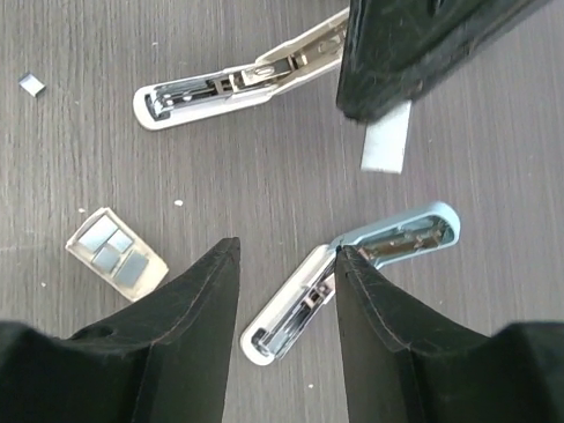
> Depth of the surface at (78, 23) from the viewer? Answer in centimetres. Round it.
Approximately 30 cm.
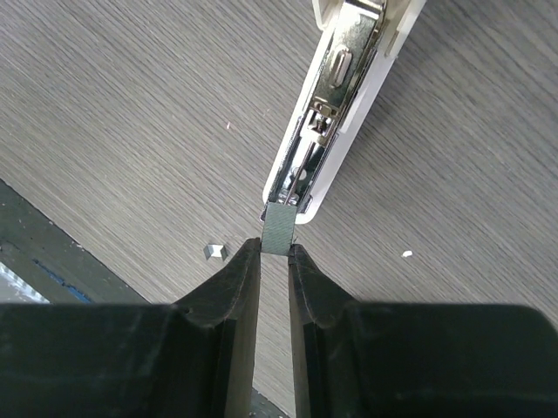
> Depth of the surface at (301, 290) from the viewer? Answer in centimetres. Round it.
Approximately 9 cm.
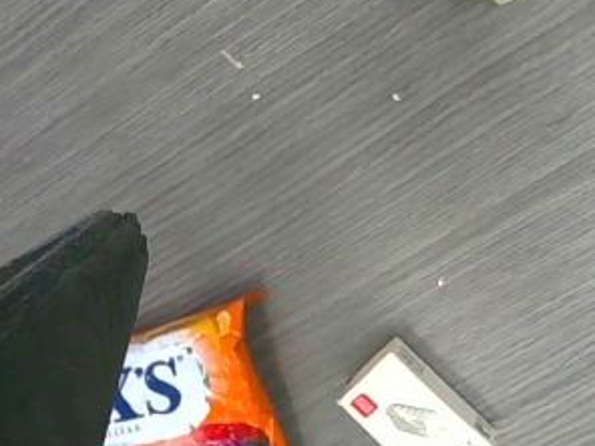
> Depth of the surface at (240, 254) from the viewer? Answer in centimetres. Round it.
Approximately 32 cm.
